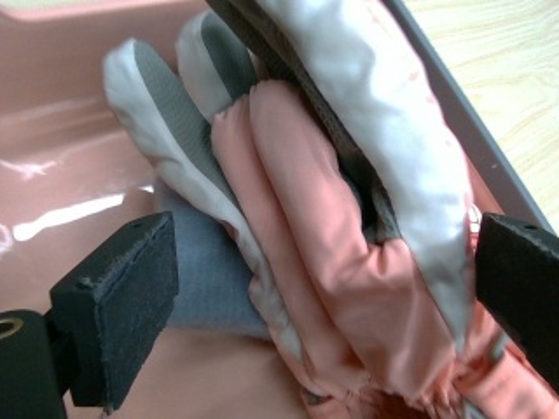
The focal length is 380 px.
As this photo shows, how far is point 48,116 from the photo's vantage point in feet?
0.586

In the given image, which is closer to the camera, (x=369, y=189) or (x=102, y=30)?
(x=369, y=189)

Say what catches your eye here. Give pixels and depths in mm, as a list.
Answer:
- pink-and-white padded gloves [332,236]: 88 mm

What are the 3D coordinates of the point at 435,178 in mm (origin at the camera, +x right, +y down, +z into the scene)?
(35, -7, 83)

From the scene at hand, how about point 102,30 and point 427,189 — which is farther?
point 102,30

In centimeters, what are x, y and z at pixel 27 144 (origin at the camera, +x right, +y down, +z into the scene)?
(-11.6, -3.0, 17.7)

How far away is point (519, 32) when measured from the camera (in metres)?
0.356

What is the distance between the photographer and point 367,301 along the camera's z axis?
0.290 feet

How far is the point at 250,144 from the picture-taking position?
0.324 ft

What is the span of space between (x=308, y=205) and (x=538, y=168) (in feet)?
0.963

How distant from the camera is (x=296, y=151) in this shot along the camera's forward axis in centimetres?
9.0

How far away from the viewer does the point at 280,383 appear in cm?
18.4

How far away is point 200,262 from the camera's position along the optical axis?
0.133m

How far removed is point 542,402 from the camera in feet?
0.318

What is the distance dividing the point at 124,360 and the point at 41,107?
0.148 metres

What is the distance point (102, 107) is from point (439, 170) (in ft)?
0.547

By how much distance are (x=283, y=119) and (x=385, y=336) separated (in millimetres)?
57

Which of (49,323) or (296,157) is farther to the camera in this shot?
(296,157)
